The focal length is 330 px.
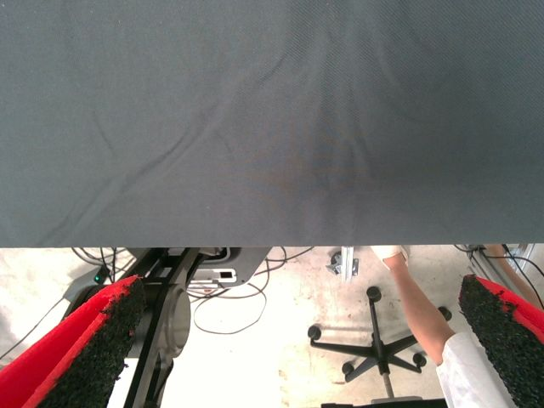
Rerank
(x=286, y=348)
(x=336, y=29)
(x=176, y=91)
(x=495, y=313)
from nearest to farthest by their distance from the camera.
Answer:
(x=495, y=313) < (x=336, y=29) < (x=176, y=91) < (x=286, y=348)

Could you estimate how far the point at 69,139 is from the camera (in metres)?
0.214

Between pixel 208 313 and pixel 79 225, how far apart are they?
1.372m

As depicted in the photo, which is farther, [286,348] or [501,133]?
[286,348]

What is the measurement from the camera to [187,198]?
0.236m

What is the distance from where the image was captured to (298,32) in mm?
176

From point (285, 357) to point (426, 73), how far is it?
169.4 cm

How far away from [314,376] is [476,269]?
1.112m

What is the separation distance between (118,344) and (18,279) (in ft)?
5.974

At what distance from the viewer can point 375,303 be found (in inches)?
57.12

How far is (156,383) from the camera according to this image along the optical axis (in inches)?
19.19

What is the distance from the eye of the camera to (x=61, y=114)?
0.204 meters

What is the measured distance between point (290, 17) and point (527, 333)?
171 mm

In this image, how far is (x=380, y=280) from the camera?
1390mm

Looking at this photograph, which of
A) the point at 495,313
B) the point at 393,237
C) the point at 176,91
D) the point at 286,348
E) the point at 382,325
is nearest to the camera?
the point at 495,313

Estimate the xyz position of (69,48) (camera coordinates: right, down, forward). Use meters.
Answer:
(-0.116, -0.092, 0.183)

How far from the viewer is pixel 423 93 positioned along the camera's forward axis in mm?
192

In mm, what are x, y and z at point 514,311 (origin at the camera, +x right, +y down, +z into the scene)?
(57, 24, 76)

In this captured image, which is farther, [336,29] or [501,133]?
[501,133]

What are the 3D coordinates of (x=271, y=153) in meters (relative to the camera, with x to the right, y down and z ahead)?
(-0.002, -0.037, 0.216)

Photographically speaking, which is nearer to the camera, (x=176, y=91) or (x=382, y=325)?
(x=176, y=91)

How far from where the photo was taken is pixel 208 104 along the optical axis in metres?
0.199

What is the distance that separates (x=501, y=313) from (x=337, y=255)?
4.144 ft
